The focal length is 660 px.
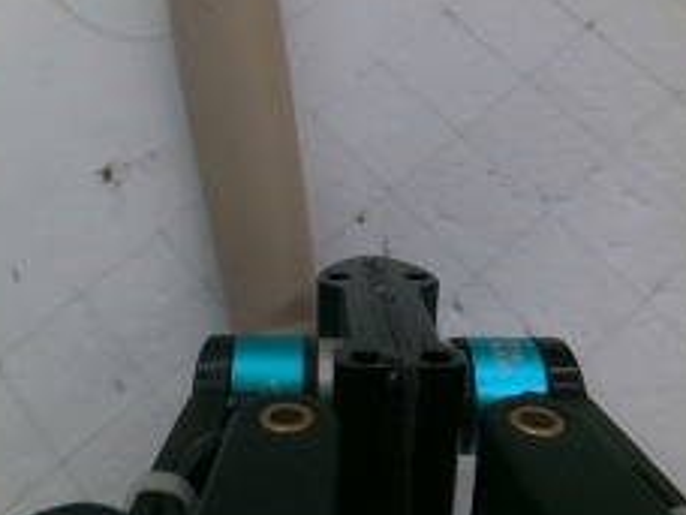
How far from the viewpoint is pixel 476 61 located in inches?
5.64

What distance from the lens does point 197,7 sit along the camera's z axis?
0.126 m

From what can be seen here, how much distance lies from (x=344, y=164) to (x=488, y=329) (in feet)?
0.144

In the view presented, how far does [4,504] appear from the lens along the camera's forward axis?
110mm

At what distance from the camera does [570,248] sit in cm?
12.7

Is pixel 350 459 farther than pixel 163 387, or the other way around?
pixel 163 387

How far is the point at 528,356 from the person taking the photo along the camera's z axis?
0.080m

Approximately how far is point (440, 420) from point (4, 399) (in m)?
0.086

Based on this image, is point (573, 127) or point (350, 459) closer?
point (350, 459)

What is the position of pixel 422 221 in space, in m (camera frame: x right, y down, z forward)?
(0.015, -0.007, 0.130)

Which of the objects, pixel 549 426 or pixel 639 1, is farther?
pixel 639 1

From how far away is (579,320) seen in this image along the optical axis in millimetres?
122

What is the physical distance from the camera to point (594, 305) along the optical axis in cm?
12.3

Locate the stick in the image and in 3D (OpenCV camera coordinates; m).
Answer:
(236, 134), at (-0.019, -0.021, 0.114)

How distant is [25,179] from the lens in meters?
0.134

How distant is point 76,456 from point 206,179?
0.181 feet

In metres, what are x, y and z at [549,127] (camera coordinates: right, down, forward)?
(0.042, -0.026, 0.137)

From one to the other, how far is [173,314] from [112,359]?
1.4cm
